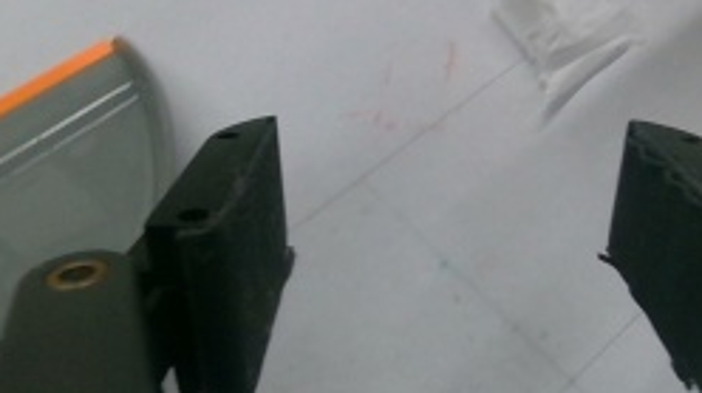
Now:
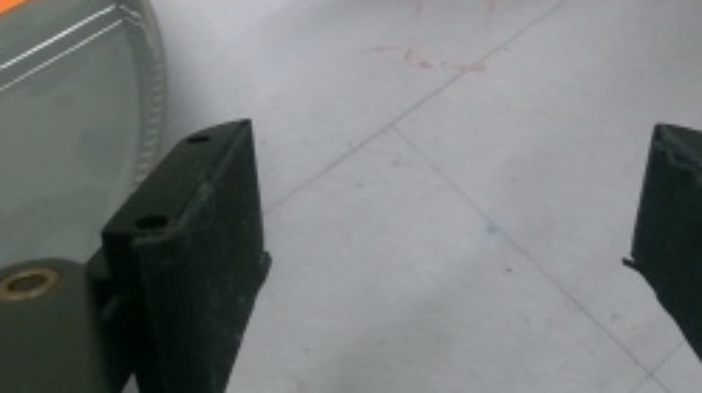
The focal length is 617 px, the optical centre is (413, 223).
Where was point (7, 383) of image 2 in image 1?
on the gripper
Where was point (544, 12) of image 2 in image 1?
[492, 78]
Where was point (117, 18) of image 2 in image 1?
[133, 94]
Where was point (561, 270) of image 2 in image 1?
[501, 297]
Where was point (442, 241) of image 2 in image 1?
[403, 276]
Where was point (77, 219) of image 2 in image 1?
hidden
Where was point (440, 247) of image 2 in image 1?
[400, 280]
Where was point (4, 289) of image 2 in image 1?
on the gripper
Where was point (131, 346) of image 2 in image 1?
on the gripper
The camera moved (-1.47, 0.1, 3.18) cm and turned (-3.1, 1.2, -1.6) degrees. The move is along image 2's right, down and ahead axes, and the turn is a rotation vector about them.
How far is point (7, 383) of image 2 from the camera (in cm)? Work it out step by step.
In image 1: it moves with the camera, so can't triangulate
Depth by eye ≈ 6.2 cm
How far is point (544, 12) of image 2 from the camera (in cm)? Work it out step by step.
In image 1: (492, 78)
Lens distortion: small
Without the rotation = (492, 78) rotated by (3.1, -1.2, 1.6) degrees = (484, 45)
Disparity in x = 484 - 544 = -60 px
Pixels from centre = 484 - 413 = 71 px
Depth = (focal length × move right - pixels from centre × move ahead) / disparity = (617 × (-1.47) - 71 × 3.18) / (-60) = (-906.99 - 225.78) / (-60) = -1132.77 / (-60) = 18.9 cm
